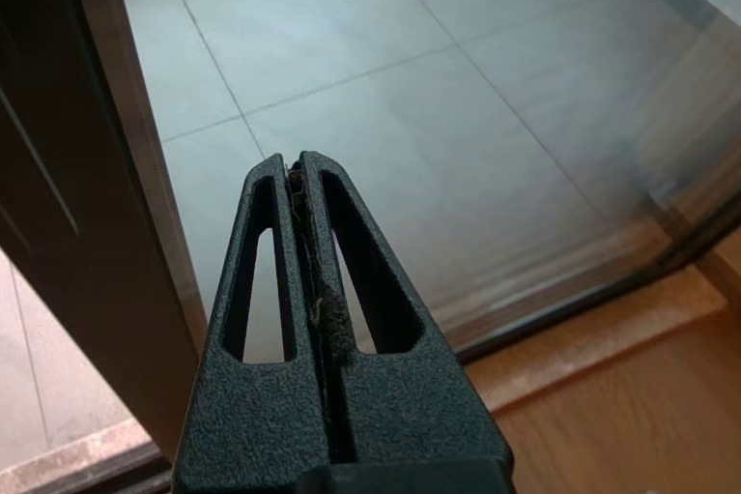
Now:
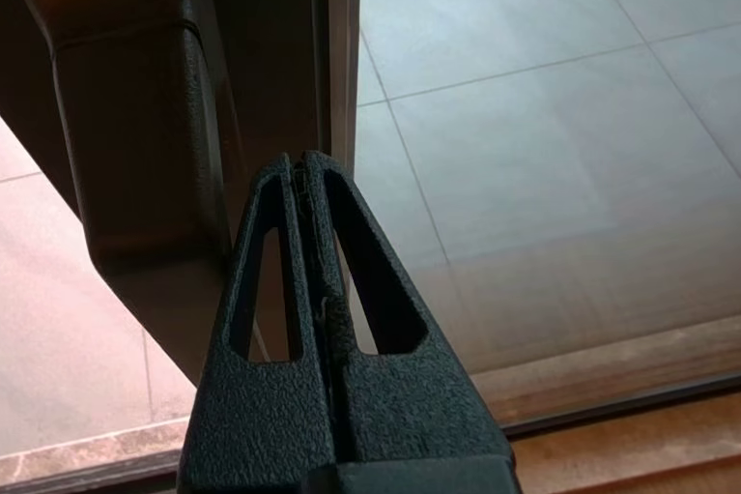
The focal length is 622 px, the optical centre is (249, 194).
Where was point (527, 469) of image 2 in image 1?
hidden
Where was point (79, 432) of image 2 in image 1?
out of view
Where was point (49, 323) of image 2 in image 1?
out of view
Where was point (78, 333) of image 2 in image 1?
out of view
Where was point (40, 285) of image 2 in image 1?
out of view
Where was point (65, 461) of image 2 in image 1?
out of view
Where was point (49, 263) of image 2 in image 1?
out of view
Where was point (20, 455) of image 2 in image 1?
out of view
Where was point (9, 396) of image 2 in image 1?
out of view
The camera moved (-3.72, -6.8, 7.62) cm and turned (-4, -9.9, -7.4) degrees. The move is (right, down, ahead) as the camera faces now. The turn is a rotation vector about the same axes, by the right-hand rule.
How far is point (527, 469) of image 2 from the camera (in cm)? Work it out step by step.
In image 1: hidden, so can't triangulate
Estimated depth ≈ 98.3 cm
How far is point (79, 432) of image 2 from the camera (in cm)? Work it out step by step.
In image 1: out of view, so can't triangulate
Estimated depth ≈ 112.7 cm
